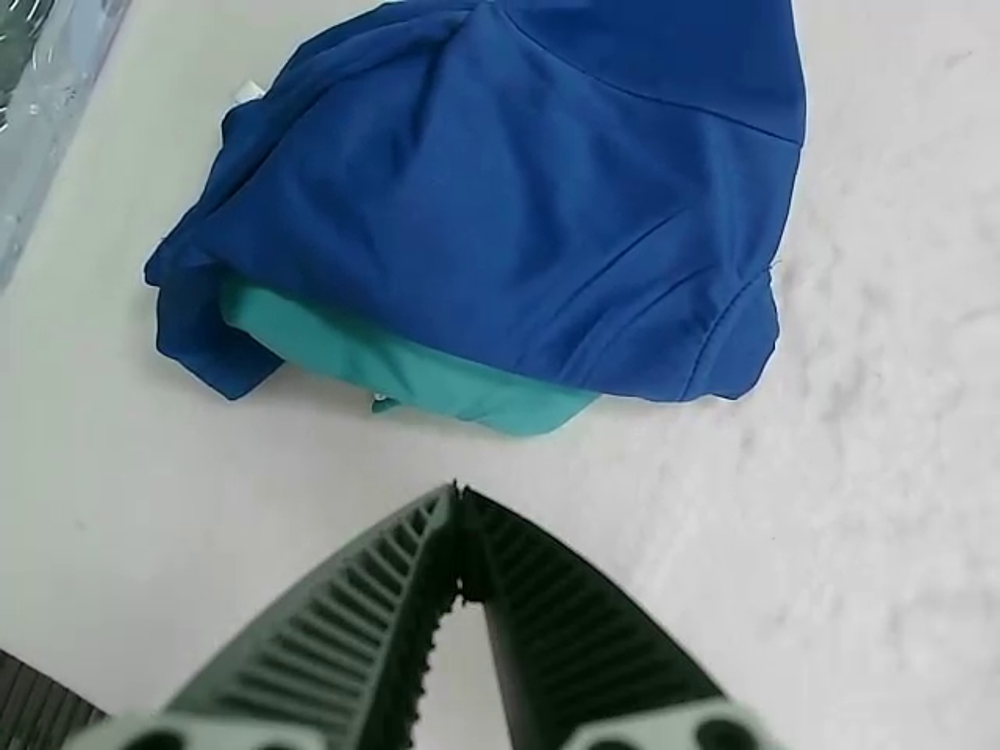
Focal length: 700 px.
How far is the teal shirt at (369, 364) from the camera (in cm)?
27.0
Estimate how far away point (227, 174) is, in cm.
28.1
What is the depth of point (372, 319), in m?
0.256
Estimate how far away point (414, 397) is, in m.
0.278
